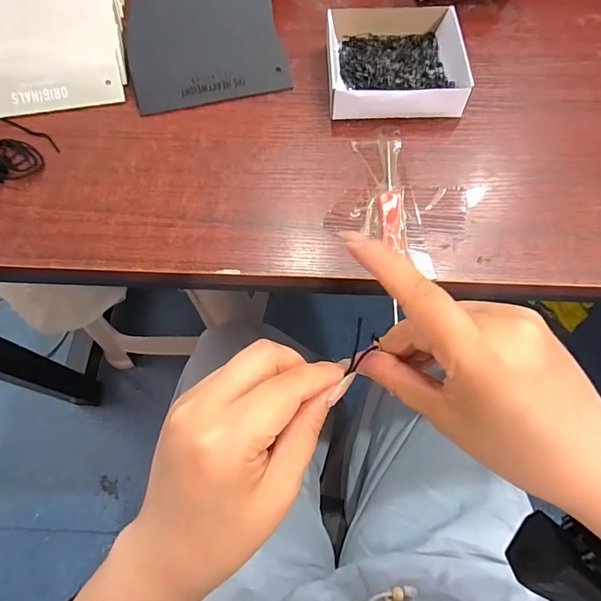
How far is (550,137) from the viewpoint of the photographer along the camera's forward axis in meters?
0.317

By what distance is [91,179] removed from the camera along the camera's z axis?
314 mm

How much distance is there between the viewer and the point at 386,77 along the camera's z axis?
0.345m

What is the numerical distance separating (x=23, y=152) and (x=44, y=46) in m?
0.097

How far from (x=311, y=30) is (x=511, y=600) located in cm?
50.7

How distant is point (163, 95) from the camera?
340 mm

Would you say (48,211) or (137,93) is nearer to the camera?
(48,211)

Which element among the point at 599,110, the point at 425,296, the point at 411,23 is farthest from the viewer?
the point at 411,23

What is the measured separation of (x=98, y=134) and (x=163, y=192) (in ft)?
0.276

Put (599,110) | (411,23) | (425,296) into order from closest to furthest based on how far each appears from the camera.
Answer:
(425,296)
(599,110)
(411,23)

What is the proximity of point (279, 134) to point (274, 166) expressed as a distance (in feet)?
0.108

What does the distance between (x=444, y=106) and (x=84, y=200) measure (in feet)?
0.912

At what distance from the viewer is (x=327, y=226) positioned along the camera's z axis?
292mm

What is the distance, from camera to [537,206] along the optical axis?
291 millimetres

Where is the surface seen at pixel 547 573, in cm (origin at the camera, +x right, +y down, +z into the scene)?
(11.9, 13.1, 21.2)

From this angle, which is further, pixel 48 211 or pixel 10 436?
pixel 10 436

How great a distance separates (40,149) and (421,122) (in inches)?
11.66

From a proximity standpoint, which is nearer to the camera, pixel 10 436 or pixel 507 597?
pixel 507 597

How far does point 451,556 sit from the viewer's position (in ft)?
1.198

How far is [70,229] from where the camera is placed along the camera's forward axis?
0.976 feet

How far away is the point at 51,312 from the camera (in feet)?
2.061

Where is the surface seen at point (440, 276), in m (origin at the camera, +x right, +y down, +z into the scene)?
(0.090, -0.016, 0.275)

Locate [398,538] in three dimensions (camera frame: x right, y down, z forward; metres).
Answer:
(0.089, 0.215, 0.398)
